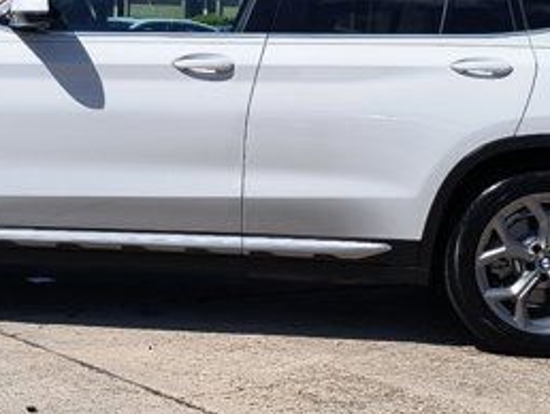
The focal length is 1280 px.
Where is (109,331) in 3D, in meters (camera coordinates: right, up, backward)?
(-0.73, -0.55, -5.62)

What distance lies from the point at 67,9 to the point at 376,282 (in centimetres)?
177

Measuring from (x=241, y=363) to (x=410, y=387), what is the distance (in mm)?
691

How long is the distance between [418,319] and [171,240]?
147 centimetres

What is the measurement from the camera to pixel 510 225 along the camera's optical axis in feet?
18.1

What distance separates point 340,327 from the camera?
6025mm

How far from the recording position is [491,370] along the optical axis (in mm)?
5394

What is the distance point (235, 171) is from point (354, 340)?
99cm

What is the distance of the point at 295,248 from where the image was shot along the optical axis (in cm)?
543

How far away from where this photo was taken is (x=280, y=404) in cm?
472

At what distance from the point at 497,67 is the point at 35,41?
6.43ft

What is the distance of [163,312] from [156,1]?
1482 mm

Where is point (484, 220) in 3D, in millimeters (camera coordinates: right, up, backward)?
(880, -56, -5456)

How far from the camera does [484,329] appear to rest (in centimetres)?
553

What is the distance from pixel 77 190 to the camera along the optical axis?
17.7 ft

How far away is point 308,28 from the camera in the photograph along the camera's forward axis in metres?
5.45

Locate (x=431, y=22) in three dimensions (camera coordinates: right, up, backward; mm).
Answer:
(669, 790, -5494)

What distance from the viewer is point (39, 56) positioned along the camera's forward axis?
5.38 m
